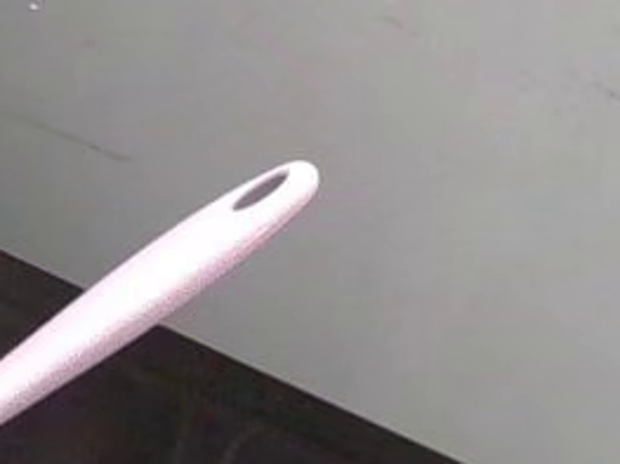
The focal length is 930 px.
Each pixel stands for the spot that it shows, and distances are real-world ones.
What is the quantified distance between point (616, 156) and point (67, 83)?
0.419m

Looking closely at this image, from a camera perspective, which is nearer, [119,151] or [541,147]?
[541,147]

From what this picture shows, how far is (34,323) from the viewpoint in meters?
0.399

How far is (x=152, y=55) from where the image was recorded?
2.365 ft

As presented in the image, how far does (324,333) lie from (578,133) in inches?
9.83

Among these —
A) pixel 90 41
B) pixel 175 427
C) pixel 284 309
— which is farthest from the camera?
pixel 284 309

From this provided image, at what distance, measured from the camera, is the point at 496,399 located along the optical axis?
77.2 cm

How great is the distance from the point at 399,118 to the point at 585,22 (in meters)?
0.140

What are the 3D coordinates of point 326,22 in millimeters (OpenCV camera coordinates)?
(10, -153, 692)

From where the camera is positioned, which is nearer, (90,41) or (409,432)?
(90,41)

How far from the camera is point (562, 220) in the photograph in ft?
2.341

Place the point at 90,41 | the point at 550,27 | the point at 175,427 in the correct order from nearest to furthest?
the point at 175,427
the point at 550,27
the point at 90,41

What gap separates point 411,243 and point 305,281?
91mm

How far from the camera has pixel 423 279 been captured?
0.746m

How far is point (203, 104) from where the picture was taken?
728 millimetres

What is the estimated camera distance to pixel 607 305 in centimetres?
72.9

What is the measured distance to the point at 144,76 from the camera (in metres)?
0.728

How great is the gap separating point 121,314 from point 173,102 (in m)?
0.584

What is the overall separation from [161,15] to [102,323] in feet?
1.908

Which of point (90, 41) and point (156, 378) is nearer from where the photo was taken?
point (156, 378)

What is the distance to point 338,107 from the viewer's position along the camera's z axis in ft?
2.333

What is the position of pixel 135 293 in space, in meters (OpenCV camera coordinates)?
(-0.032, 0.011, 0.166)

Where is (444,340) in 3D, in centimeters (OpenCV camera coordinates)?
(10.5, 8.7, 76.1)
